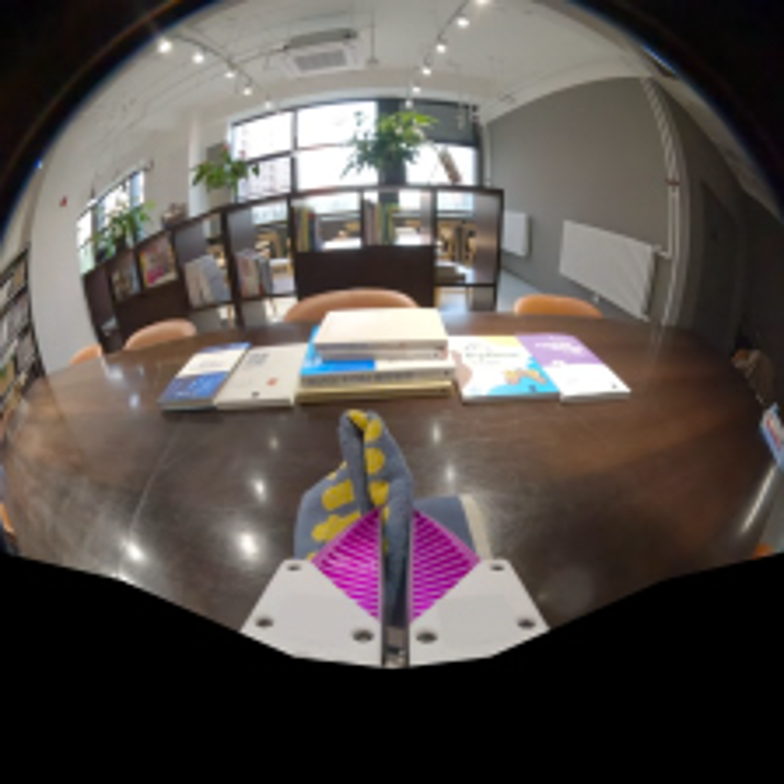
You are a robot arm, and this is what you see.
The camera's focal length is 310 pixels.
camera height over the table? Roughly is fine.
299 millimetres.
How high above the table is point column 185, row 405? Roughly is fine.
15 millimetres.
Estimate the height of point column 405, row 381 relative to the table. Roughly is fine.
26 millimetres.
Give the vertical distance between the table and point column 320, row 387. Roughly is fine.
27 millimetres.
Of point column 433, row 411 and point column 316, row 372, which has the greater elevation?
Point column 316, row 372.
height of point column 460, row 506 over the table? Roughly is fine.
17 millimetres.
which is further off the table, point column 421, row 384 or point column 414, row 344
Point column 414, row 344.
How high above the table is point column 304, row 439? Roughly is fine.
0 millimetres.
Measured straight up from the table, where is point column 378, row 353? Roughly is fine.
62 millimetres.
